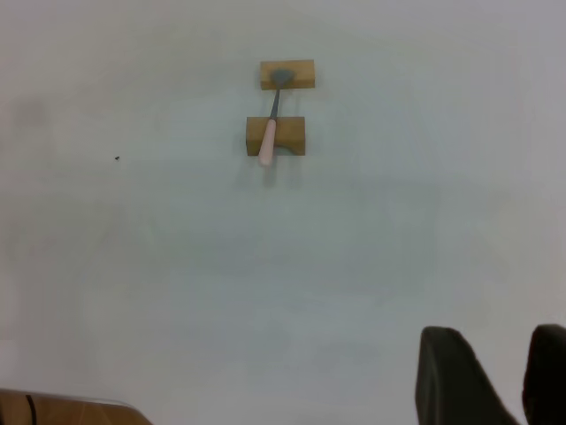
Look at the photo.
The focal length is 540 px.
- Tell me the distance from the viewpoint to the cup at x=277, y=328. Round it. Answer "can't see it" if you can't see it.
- can't see it
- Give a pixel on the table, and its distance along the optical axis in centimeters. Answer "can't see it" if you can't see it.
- x=266, y=282, 50 cm
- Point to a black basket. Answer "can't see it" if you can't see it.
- can't see it
